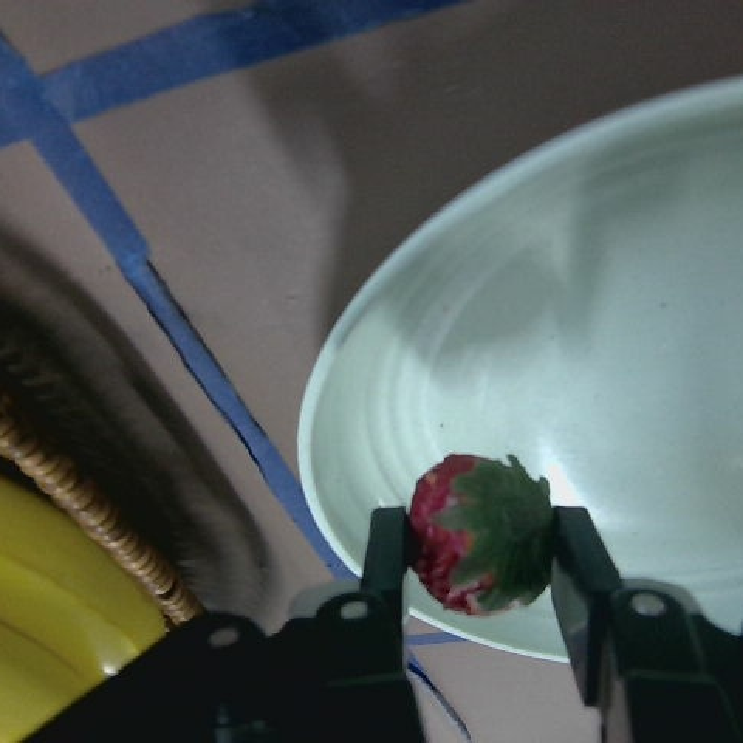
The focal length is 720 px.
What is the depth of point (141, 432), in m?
0.205
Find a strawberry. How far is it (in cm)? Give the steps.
Position in the image: (482, 514)
Edges: (480, 457), (480, 613)
Apparent size = 613 − 457 = 156 px
Physical size ≈ 3.0 cm
Depth = focal length × physical size ÷ apparent size = 720 × 3.0 ÷ 156 = 13.8 cm
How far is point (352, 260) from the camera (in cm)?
16.0
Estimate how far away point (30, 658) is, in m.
0.186
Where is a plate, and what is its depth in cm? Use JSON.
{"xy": [660, 313], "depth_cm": 15.9}
